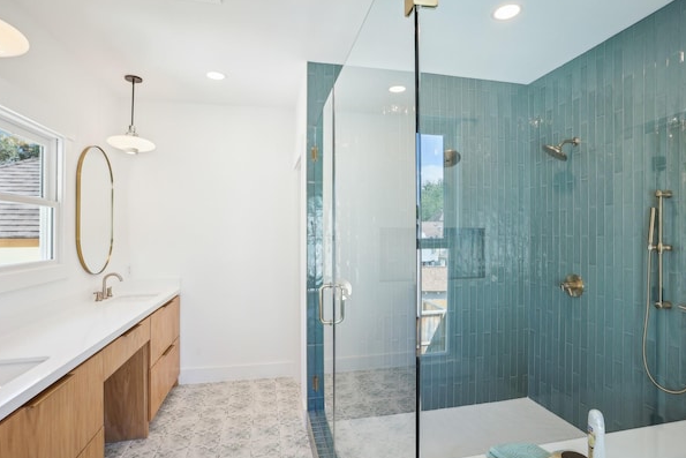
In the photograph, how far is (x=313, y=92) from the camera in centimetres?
263

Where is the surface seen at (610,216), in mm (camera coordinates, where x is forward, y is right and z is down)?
(1916, 1381, -65)

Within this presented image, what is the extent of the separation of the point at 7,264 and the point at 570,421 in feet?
10.4

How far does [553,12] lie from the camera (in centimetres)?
171

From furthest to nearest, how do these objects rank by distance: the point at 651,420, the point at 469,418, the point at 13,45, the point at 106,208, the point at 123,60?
the point at 106,208, the point at 123,60, the point at 469,418, the point at 651,420, the point at 13,45

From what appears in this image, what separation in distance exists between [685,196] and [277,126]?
294cm

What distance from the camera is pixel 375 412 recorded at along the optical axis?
4.74ft

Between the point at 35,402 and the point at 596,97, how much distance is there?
2.75m

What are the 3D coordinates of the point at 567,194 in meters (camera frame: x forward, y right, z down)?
(2.11, 1.27, -0.20)

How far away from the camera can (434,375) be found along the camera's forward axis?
222cm

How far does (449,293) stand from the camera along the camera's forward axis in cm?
204

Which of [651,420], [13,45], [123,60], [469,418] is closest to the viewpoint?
[13,45]

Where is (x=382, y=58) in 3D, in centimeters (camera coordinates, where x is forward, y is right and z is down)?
(140, 15, -63)

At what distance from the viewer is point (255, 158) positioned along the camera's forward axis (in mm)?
3475

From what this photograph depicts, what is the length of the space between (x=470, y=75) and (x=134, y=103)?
2.78m

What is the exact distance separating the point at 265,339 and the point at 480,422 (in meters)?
2.04

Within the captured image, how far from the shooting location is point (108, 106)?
310cm

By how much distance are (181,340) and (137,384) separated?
100 centimetres

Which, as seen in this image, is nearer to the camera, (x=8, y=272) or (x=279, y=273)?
(x=8, y=272)

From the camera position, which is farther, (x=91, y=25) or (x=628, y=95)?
(x=91, y=25)

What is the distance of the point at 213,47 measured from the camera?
2.39 metres

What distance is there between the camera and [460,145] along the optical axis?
7.19 feet
